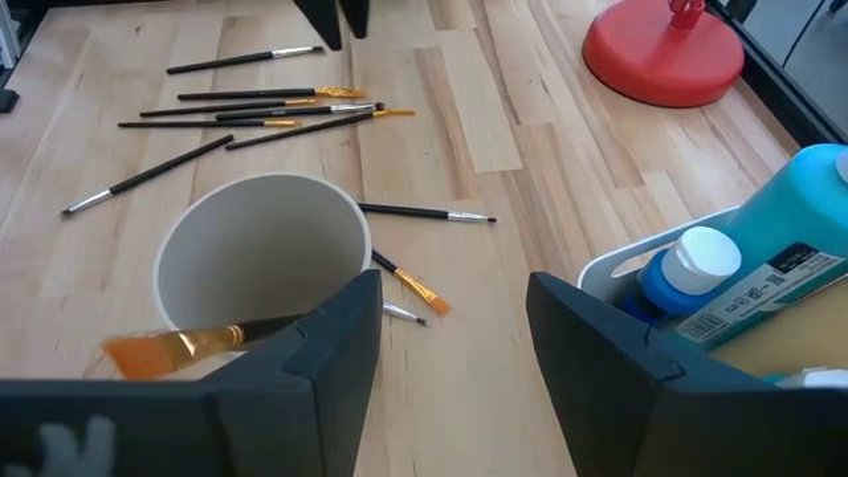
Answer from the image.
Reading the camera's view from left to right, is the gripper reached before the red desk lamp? yes
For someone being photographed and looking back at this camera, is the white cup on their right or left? right
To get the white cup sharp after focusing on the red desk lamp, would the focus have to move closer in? yes
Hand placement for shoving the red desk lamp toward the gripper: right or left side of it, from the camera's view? right
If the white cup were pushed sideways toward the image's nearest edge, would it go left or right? left
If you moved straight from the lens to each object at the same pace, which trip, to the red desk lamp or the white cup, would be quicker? the white cup
